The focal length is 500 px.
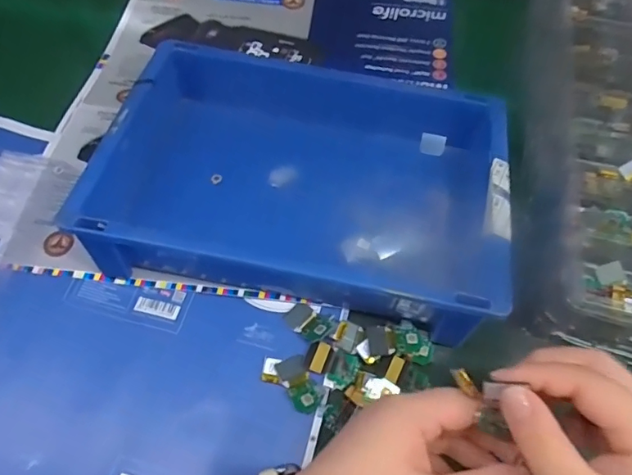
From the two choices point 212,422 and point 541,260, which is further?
point 541,260

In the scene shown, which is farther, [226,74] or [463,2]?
[463,2]

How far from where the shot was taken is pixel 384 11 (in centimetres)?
59.5

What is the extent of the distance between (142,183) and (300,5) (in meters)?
0.341

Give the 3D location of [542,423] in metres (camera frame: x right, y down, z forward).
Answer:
(0.106, 0.087, 0.234)

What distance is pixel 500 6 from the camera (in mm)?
941

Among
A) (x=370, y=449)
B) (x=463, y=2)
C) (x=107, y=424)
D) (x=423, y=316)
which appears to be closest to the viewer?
(x=370, y=449)

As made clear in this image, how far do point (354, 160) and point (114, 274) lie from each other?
0.730ft

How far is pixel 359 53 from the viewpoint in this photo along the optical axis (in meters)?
0.562

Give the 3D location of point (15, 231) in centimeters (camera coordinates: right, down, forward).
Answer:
(-24.4, -0.5, 40.3)

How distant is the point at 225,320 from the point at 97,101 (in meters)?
0.278

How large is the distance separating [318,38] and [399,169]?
0.718ft

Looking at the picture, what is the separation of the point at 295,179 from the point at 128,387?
21.1 centimetres

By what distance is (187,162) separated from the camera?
16.20 inches

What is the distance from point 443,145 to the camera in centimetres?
46.1

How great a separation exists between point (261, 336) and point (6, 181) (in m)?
0.254

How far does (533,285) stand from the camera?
1.254 ft

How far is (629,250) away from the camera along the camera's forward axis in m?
0.374

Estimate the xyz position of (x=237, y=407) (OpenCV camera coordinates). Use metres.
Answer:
(-0.056, 0.121, 0.354)

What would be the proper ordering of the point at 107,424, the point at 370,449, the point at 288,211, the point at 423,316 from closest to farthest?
the point at 370,449 < the point at 107,424 < the point at 423,316 < the point at 288,211

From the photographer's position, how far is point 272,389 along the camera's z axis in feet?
1.184

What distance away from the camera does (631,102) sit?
45.8cm

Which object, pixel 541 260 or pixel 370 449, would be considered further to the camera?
pixel 541 260
